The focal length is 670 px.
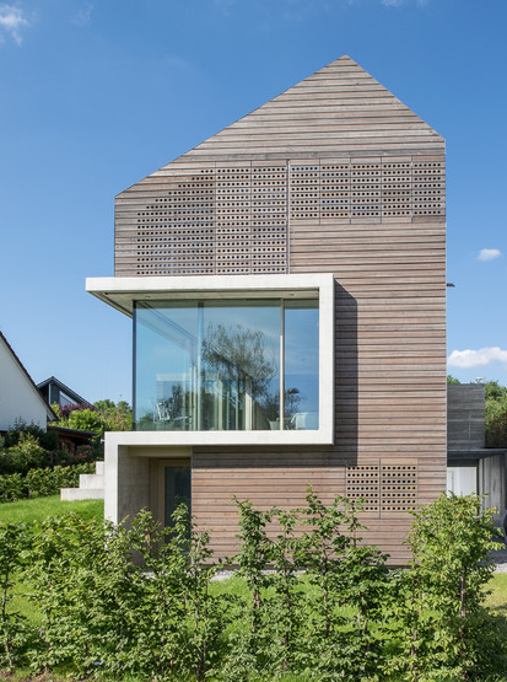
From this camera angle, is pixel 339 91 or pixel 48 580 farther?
pixel 339 91

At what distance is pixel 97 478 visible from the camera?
47.4 feet

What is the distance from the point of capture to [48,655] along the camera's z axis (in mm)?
5925

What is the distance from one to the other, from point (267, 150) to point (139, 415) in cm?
538

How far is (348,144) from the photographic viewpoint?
12264mm

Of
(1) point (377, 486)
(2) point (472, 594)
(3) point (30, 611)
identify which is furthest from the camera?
(1) point (377, 486)

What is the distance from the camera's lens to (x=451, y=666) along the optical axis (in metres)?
5.31

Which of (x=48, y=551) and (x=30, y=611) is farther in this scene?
(x=30, y=611)

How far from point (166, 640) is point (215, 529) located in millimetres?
6055

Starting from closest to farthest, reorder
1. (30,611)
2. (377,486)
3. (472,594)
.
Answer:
(472,594), (30,611), (377,486)

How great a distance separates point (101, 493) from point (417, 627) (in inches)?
391

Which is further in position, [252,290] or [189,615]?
[252,290]

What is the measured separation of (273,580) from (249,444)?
567 centimetres

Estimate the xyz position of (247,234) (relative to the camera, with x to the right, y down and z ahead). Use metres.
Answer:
(-0.11, -1.94, 12.13)

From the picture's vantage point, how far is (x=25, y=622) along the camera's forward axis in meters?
6.26

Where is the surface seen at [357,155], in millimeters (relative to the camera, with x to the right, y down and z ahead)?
(1903, -3382, 12215)

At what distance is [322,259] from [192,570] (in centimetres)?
724

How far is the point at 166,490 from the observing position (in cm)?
1344

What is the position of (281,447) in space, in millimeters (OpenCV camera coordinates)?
(495, 1875, 11703)

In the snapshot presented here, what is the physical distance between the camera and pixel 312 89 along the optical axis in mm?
12451

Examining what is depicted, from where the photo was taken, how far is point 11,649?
20.3 ft

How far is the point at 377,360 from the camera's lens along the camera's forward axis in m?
11.7

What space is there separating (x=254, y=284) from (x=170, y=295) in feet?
5.21
